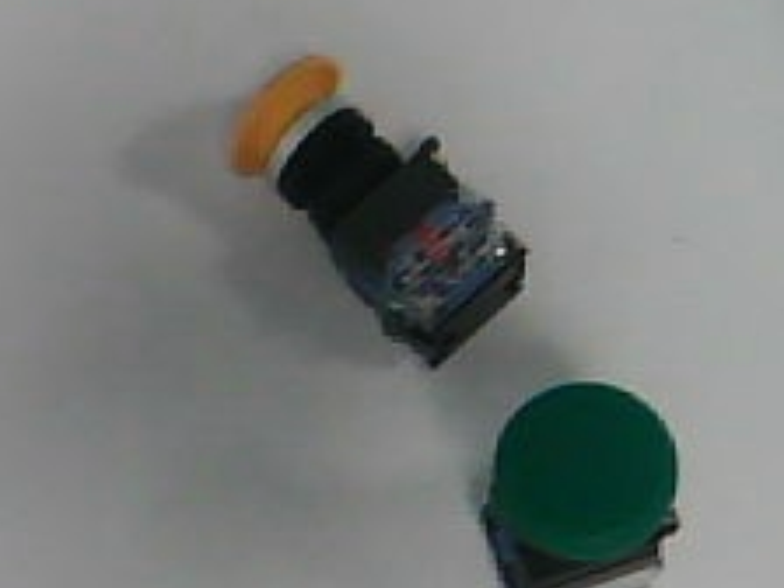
**For the green-capped button seen at (x=582, y=456), is its width over 2 centimeters?
[1] No
[2] Yes**
2

